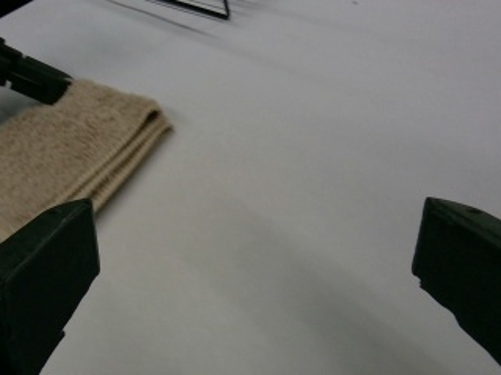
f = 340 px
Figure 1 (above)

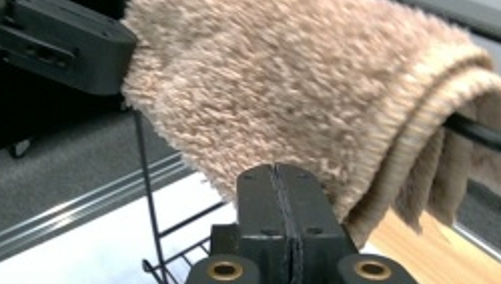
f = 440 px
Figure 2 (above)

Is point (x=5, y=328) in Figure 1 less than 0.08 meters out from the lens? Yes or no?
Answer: Yes.
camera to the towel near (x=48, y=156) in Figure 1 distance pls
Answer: Approximately 0.214 meters.
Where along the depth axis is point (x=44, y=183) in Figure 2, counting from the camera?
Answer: Approximately 1.371 meters.
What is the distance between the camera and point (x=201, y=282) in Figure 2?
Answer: Approximately 0.064 meters.
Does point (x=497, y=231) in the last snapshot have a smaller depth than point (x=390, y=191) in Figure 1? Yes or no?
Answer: No.
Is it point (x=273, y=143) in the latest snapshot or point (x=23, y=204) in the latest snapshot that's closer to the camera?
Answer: Point (x=273, y=143) in the latest snapshot.
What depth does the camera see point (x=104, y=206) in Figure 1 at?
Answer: Approximately 0.199 meters.
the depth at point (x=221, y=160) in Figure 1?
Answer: Approximately 0.207 meters.
